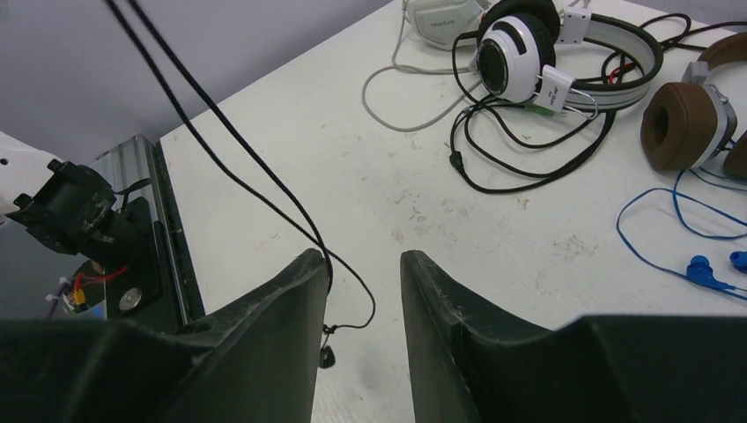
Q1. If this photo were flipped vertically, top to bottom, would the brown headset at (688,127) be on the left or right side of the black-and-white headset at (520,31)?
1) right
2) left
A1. 1) right

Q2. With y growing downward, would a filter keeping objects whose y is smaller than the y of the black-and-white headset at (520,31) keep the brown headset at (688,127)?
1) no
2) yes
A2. 1) no

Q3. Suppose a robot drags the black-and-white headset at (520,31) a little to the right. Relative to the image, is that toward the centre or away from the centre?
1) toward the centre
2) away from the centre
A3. 2) away from the centre

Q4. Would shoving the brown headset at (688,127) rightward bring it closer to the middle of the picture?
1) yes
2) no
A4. 2) no

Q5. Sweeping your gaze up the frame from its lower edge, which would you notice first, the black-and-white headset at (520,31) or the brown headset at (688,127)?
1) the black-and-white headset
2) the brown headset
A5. 2) the brown headset

